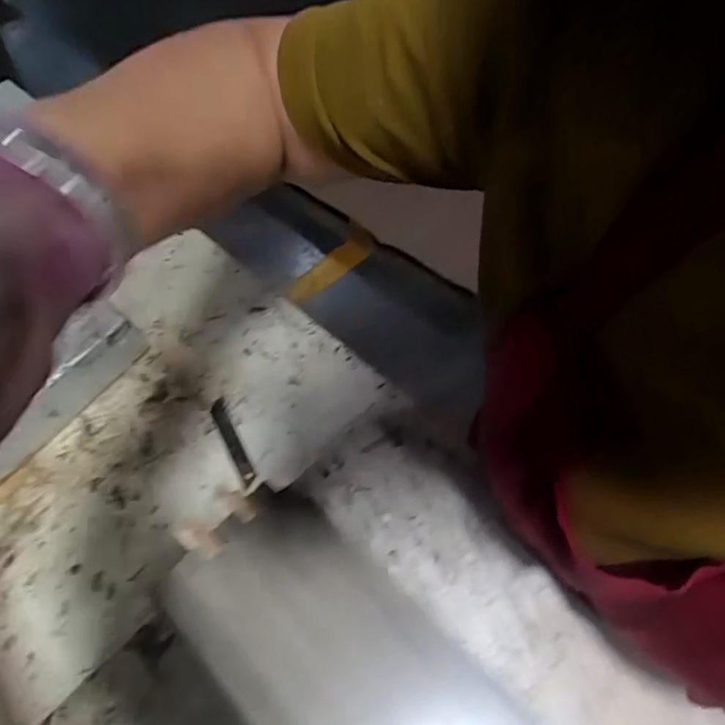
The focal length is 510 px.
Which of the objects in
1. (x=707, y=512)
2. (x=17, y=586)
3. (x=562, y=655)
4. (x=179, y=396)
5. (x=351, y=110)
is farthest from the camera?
(x=179, y=396)

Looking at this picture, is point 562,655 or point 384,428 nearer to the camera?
point 562,655

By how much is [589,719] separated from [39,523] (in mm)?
491

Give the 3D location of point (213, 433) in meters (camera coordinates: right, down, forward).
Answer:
(-0.152, 0.073, 0.522)

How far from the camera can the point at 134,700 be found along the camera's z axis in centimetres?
39.0

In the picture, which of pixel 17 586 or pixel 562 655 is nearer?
pixel 562 655

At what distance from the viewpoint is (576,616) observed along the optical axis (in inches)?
16.03

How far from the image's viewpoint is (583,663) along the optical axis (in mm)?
391

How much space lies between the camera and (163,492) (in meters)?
0.49

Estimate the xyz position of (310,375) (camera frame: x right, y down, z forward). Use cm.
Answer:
(-5.7, 1.4, 55.4)

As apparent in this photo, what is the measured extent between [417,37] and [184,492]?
0.43 meters

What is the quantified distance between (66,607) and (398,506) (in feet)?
0.98

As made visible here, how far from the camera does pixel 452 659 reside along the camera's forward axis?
0.39 meters

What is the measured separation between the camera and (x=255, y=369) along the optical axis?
0.56 m

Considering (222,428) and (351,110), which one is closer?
(351,110)

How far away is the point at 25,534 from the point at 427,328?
1488 mm

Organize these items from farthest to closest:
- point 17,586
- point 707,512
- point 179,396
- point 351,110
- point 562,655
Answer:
point 179,396 → point 17,586 → point 562,655 → point 351,110 → point 707,512

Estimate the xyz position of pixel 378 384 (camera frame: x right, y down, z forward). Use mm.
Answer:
(17, 23, 540)

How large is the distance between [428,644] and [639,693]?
0.16m

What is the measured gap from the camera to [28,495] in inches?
19.49

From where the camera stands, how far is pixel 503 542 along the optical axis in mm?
438

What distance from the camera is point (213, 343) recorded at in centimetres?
58.4

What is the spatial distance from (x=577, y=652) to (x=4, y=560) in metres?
0.49
